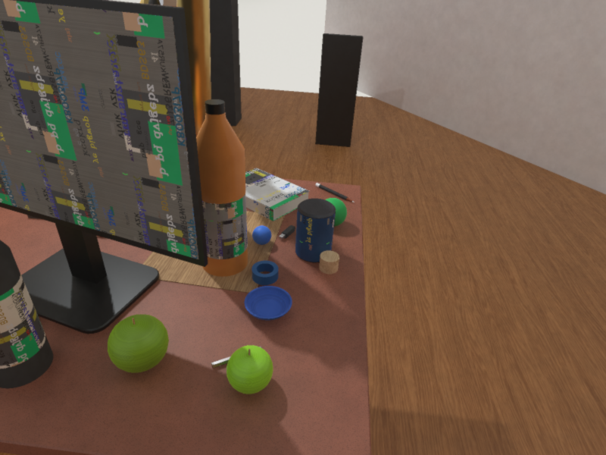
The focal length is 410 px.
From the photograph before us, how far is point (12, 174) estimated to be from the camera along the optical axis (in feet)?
2.060

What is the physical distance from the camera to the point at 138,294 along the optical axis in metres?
0.696

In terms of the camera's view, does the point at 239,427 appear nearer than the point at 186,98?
No

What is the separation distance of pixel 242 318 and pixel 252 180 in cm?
45.5

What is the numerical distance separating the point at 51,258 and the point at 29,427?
0.351m

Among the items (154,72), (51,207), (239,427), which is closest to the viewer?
(154,72)

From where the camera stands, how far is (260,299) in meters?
0.709

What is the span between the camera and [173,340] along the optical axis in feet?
2.067

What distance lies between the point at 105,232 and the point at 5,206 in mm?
209

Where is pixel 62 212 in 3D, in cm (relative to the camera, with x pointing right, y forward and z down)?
(-37.2, 63.1, -2.3)

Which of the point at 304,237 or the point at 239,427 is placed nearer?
the point at 239,427

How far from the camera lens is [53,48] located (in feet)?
1.583

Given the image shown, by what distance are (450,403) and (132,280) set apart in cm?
124.5

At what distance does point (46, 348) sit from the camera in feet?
1.870

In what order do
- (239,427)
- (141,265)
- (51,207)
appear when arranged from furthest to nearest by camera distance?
(141,265) → (51,207) → (239,427)

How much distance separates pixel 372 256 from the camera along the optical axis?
221.2cm

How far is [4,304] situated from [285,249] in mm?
485

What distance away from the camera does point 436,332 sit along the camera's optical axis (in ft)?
5.789

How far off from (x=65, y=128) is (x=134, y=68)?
15.8 centimetres

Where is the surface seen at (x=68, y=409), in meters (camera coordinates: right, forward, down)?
(-0.302, 0.525, 0.234)

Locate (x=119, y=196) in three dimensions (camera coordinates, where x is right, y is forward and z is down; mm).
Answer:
(-256, 568, -43)

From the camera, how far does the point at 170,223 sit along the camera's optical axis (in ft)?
1.829
